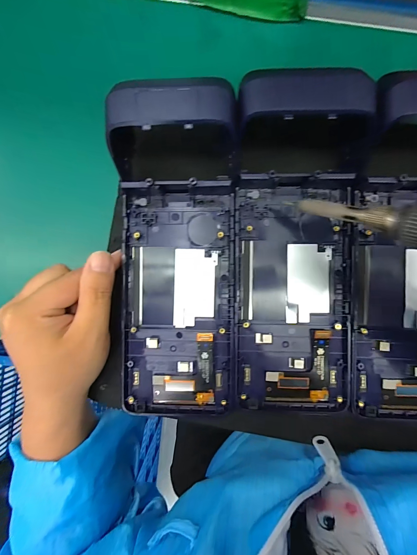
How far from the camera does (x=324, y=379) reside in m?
0.188

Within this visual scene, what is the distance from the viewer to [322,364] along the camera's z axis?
0.188m

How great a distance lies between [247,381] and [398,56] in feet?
0.922

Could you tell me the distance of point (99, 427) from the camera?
0.675ft

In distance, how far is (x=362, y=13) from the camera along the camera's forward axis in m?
0.223

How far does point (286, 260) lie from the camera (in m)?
0.194

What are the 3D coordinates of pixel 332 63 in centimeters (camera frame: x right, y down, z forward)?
(10.4, -17.9, 22.5)

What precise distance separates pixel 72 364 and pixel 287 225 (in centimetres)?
16.9

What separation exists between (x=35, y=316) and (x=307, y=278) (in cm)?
17.5

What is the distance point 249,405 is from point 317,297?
0.089m

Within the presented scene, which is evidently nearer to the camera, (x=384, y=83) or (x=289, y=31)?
(x=384, y=83)

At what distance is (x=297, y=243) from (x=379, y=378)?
0.111 meters

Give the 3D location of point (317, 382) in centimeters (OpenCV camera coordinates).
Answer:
(7.6, 7.3, 18.8)

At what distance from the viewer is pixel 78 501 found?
0.193 metres

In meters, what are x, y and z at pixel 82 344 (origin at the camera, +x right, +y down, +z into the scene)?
(-0.077, 0.041, 0.164)

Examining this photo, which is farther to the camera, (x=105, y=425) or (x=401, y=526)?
(x=105, y=425)

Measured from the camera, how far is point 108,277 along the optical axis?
172 millimetres

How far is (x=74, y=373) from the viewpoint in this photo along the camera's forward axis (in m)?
0.168

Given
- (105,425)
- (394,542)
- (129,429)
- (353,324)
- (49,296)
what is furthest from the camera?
(129,429)

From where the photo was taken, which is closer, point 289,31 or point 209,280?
point 209,280

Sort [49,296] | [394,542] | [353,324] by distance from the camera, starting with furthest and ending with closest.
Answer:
1. [353,324]
2. [49,296]
3. [394,542]

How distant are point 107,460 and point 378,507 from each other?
0.606 ft

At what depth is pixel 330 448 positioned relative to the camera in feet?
0.592
